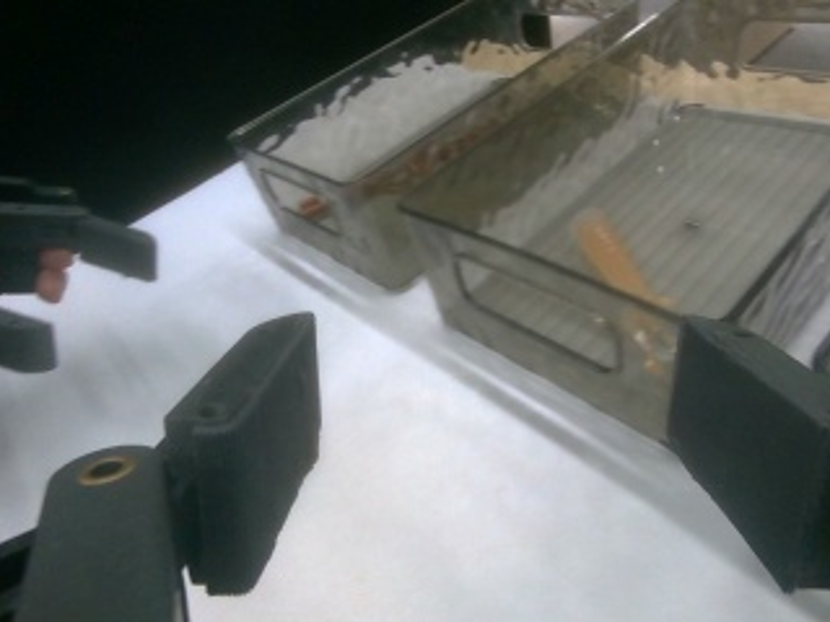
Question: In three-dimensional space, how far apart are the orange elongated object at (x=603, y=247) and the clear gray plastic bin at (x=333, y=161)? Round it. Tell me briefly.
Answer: About 24 cm, straight-line.

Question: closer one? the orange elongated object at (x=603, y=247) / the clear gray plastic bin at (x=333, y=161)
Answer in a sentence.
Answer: The closer one is the orange elongated object.

